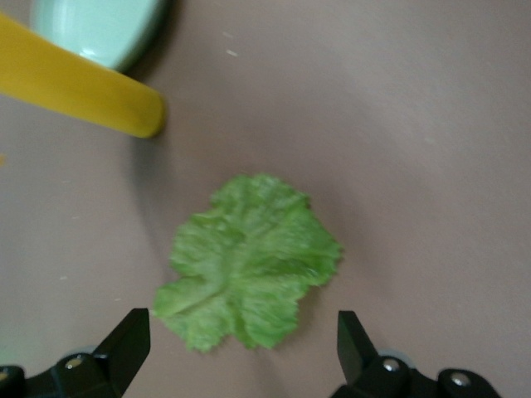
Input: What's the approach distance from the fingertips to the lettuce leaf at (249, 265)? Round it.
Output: 0.06 m in the pointing direction.
